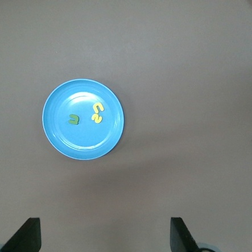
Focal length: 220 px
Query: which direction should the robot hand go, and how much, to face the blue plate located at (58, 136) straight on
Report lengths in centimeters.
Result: Go 14.4 centimeters left and 3.4 centimeters up.
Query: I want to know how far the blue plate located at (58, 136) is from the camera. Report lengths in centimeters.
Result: Maybe 55.2 centimeters.
